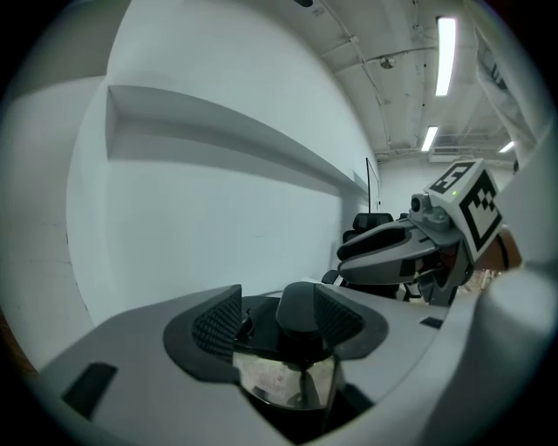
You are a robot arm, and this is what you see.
The long shallow ledge seen at (227, 131) has a depth from the camera of 443mm.
As far as I can tell, pixel (352, 249) is 168mm from the camera.
Of pixel (222, 151) and pixel (249, 118), the more distant from the viewpoint is pixel (222, 151).
Measured from the camera, pixel (296, 231) is 816mm away.
The real-world distance between the long shallow ledge seen at (227, 131) and pixel (249, 118) is approximately 119mm.
The camera's distance to pixel (357, 119) comes out to 1841mm.
